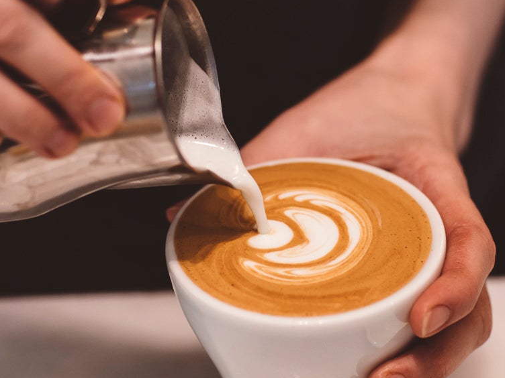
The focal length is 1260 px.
Input: For this image, determine the depth of the stainless steel milk pitcher. Report lengths in mm. Answer in JSON.
Output: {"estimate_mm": 410}
Input: What's the camera depth reading for the white ceramic cup (mm)? Answer in JSON.
Output: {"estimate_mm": 414}
Input: How far is the spot at pixel (402,348) from where the picture was taken (mm)? Answer in JSON.
Output: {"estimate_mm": 434}
Input: Give me the range from the camera to the spot at pixel (404,82). Report lengths in mm. Answer in JSON.
Output: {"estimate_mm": 596}
